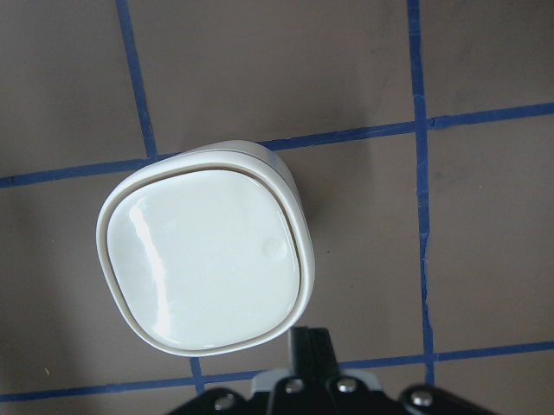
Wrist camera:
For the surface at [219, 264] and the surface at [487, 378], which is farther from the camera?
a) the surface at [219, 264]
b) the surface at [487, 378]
b)
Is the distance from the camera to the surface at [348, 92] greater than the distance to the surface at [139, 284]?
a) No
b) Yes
b)
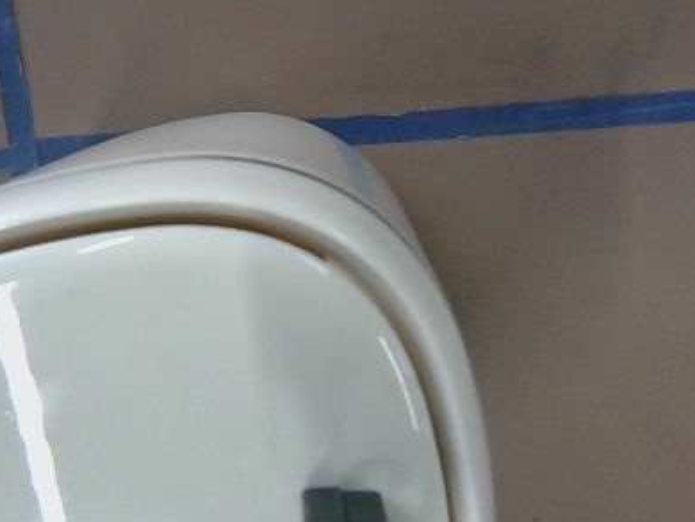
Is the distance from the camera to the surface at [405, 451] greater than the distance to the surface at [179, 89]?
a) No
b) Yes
a)
